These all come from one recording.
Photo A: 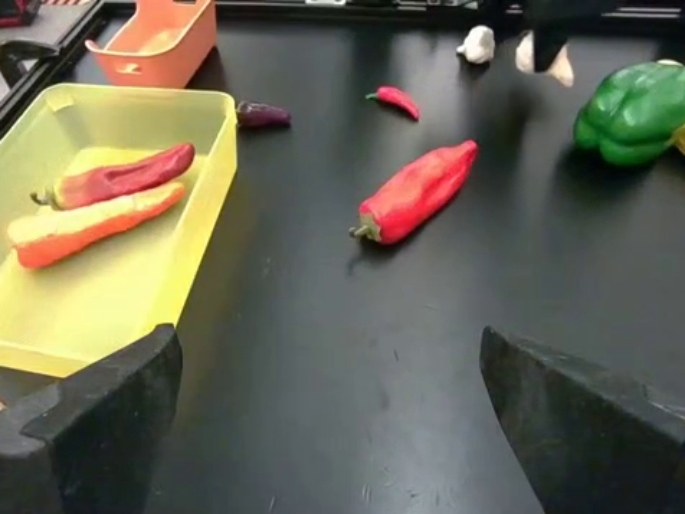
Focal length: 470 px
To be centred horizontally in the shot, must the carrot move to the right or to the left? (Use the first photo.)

right

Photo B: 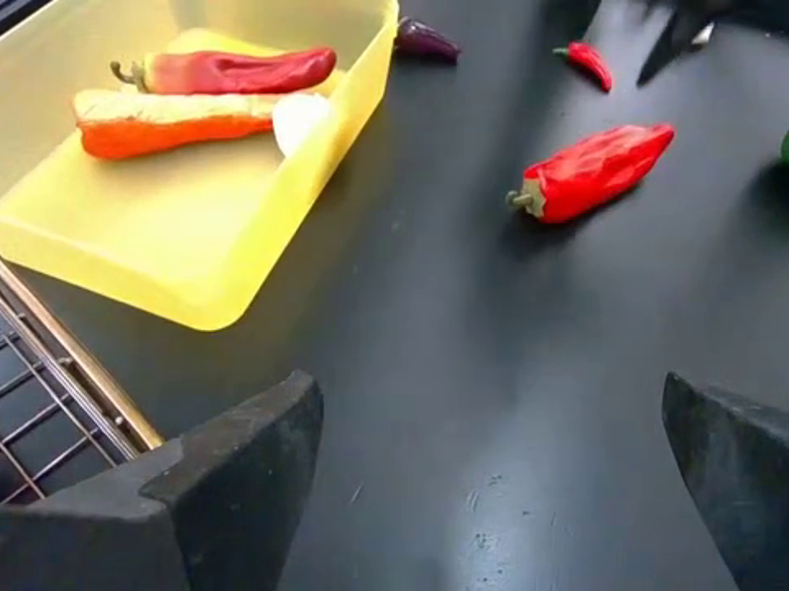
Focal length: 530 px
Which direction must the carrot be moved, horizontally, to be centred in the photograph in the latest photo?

right

